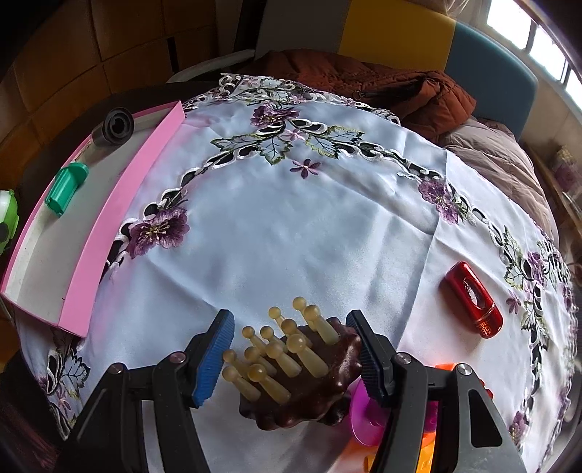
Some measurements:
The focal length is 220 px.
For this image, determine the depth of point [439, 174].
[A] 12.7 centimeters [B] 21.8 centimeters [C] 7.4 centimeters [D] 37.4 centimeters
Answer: B
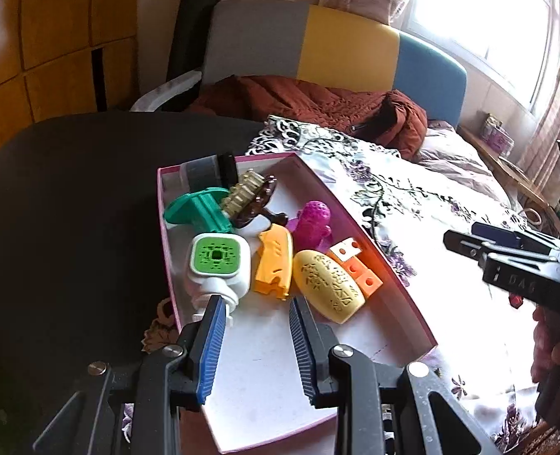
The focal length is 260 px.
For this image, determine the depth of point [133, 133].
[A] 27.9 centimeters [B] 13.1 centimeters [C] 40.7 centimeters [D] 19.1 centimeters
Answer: C
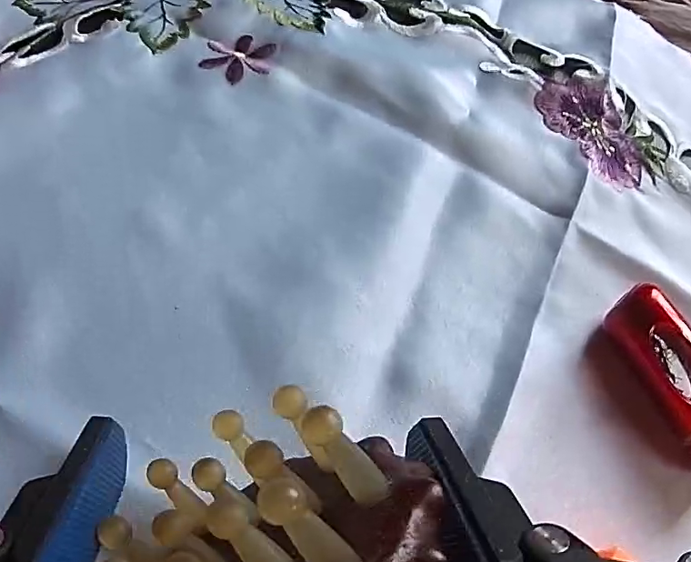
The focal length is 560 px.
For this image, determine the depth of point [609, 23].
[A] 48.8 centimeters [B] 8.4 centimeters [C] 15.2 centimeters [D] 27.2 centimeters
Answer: D
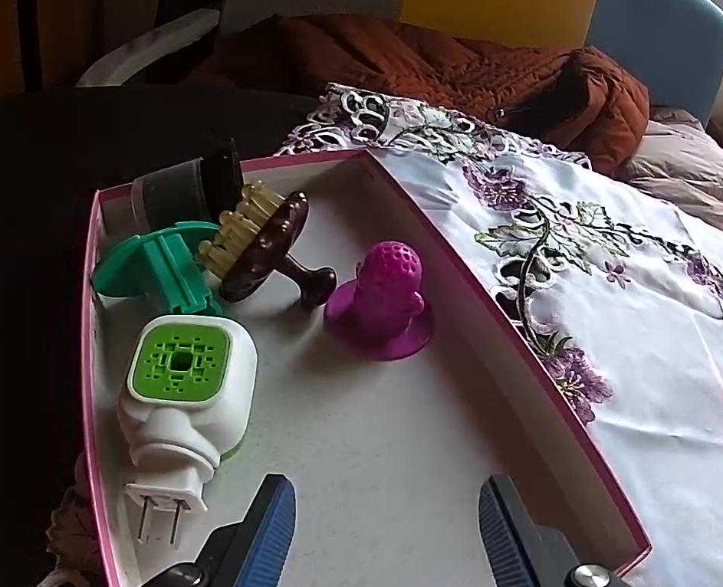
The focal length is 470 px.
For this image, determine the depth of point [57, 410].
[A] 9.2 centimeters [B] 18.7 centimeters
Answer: B
